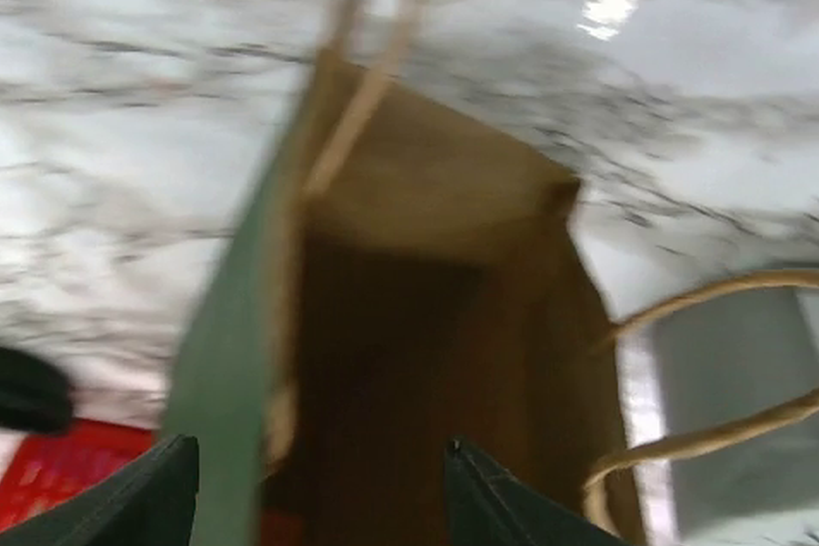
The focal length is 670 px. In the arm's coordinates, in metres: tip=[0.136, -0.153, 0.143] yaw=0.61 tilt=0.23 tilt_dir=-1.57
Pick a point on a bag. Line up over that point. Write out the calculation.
Bag: at (402, 301)
Going straight down, the gripper lands at: (385, 51)
Offset right in the image: about 0.015 m
Offset up in the image: about -0.119 m
Image right, in the arm's axes = (cos(yaw), sin(yaw)) = (cos(0.61), sin(0.61)) = (0.820, 0.573)
Image up, in the arm's axes = (-sin(yaw), cos(yaw)) = (-0.573, 0.820)
Move = offset right * image right + offset up * image up = 0.015 * (0.820, 0.573) + (-0.119) * (-0.573, 0.820) = (0.080, -0.089) m
Goal = tip + move = (0.136, -0.153) + (0.080, -0.089) = (0.216, -0.242) m
Length of the move = sqrt(0.080^2 + (-0.089)^2) = 0.120 m
Lined up before the move (within 0.02 m)? 0.120 >= 0.02, so no
